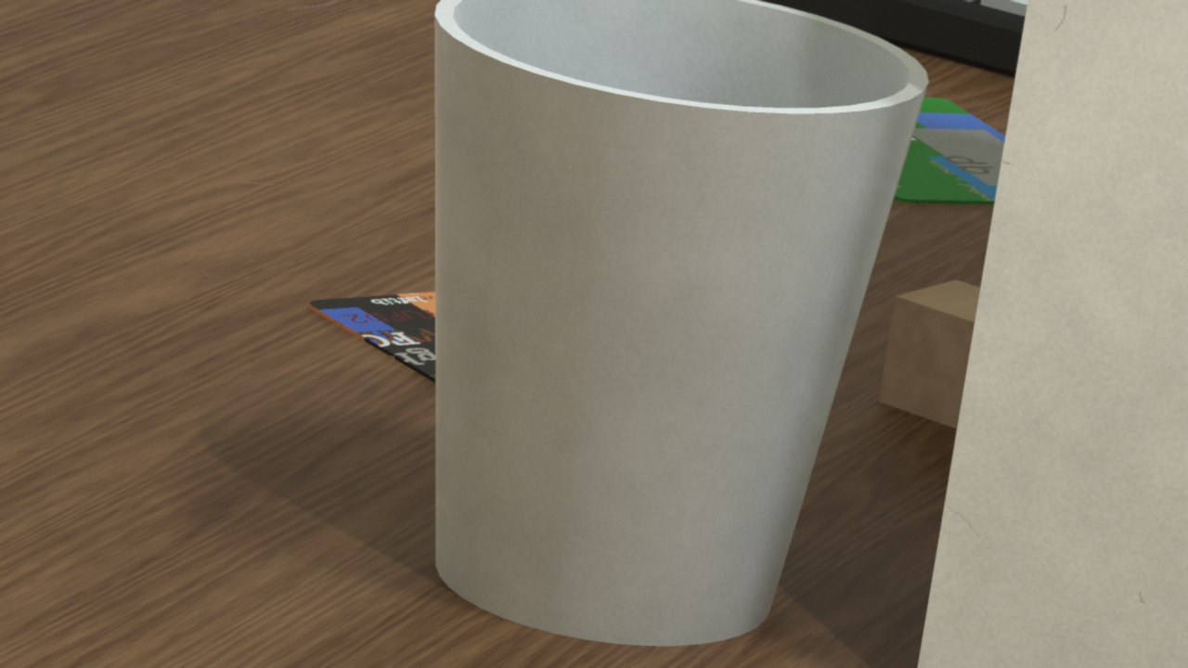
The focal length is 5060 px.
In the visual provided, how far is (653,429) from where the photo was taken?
820mm

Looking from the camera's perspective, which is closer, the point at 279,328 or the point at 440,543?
the point at 440,543

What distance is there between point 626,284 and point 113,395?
14.8 cm

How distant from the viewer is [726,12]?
87.2 centimetres

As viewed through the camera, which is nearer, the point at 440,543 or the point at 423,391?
the point at 440,543

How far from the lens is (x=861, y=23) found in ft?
4.185

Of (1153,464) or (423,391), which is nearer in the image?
(1153,464)

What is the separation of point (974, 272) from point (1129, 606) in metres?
0.274

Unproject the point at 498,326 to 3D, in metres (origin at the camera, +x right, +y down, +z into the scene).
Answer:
(-0.015, -0.001, 0.823)

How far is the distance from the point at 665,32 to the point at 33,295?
0.538ft

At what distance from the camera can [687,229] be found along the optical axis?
80.5 centimetres

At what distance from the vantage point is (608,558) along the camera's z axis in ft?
2.721

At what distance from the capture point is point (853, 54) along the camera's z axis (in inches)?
33.82

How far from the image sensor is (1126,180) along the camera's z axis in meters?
0.797

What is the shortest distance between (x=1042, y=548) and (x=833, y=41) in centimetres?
10.2

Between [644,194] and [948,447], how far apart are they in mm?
176

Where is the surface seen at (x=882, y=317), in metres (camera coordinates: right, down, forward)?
(0.059, -0.003, 1.040)

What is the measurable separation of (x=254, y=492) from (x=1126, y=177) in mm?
175

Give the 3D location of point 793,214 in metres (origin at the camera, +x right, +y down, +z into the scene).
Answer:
(0.032, -0.019, 0.810)

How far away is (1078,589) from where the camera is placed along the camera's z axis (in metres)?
0.816

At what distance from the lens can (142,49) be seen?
3.829ft
